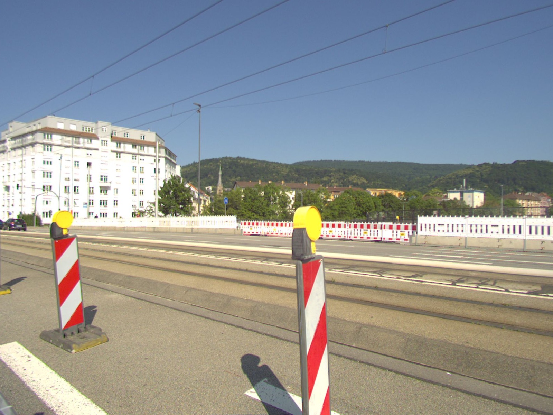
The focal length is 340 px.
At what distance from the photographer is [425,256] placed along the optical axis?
1260 centimetres

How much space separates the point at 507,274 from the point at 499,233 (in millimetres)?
9998

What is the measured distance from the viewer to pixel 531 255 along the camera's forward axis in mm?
13951

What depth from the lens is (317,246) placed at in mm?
16683

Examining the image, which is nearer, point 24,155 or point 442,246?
point 442,246

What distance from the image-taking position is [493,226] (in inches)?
643

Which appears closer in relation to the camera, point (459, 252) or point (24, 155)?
point (459, 252)

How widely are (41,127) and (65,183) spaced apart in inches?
569

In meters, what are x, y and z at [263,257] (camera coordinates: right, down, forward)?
(-0.41, 1.45, 10.33)

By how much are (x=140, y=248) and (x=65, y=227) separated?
4284cm

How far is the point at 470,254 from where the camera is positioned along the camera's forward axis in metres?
13.8

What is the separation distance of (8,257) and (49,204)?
240 ft

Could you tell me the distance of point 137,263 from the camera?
8.58m

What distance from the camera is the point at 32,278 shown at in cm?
748

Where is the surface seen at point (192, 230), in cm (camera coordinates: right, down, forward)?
(-727, 195, 2921)

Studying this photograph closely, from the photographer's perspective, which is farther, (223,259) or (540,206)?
(540,206)

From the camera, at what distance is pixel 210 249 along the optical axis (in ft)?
41.4

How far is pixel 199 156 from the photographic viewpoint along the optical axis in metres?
33.9

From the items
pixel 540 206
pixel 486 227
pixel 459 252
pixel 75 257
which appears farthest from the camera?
pixel 540 206

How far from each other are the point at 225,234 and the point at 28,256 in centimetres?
1702

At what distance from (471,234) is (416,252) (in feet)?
15.5

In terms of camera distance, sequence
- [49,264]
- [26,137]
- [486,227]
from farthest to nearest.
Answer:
[26,137] > [486,227] > [49,264]

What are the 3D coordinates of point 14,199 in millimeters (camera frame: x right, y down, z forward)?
(-60617, -1867, 75305)
